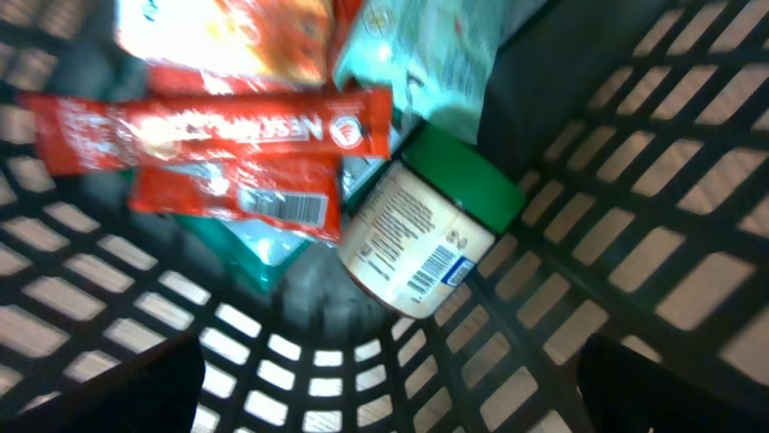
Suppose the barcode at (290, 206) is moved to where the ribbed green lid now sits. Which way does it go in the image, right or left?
Right
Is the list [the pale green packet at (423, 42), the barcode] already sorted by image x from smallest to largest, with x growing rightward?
No
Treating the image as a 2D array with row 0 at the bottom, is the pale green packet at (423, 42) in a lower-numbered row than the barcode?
No
